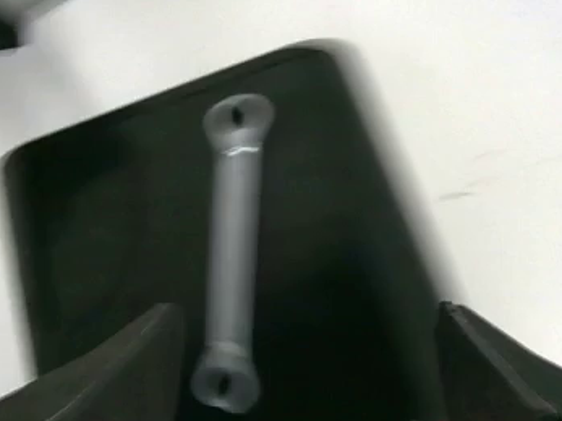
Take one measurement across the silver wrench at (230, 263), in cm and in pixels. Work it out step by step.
Physical size: about 14.8 cm
Opposite edges: (223, 410), (240, 94)
Size in the image = sqrt((240 - 223)^2 + (410 - 94)^2) = 316 px
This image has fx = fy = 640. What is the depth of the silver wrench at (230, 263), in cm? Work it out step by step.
Distance from the camera = focal length * physical size / size in the image = 640 * 14.8 / 316 = 30.0 cm
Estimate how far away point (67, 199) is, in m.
0.30
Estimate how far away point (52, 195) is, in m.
0.30
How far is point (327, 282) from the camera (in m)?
0.27
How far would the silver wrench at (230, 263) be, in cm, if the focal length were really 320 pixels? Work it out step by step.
Distance from the camera = focal length * physical size / size in the image = 320 * 14.8 / 316 = 15.0 cm
